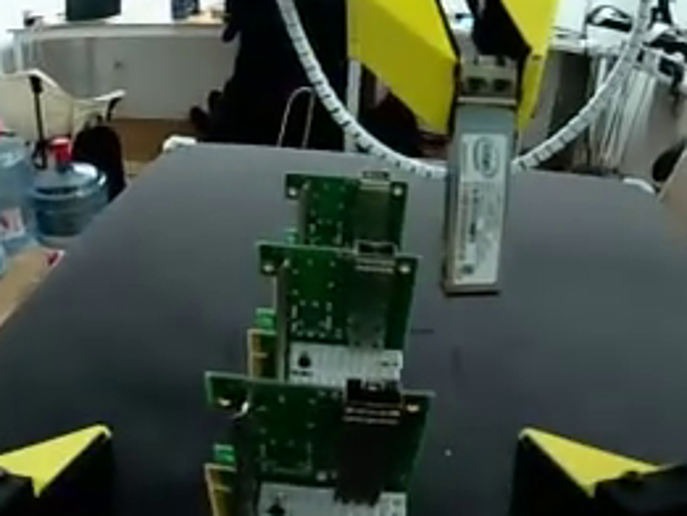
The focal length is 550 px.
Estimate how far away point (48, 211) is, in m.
1.552
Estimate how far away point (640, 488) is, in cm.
6.8
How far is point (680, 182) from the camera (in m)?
1.782
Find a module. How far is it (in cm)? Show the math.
Position in the image: (306, 480)
Edge pixels: (206, 385), (401, 385)
Span in pixels = 401 - 206 = 195 px
True span ≈ 5.5 cm
Depth = focal length * true span / span in pixels = 550 * 5.5 / 195 = 15.5 cm
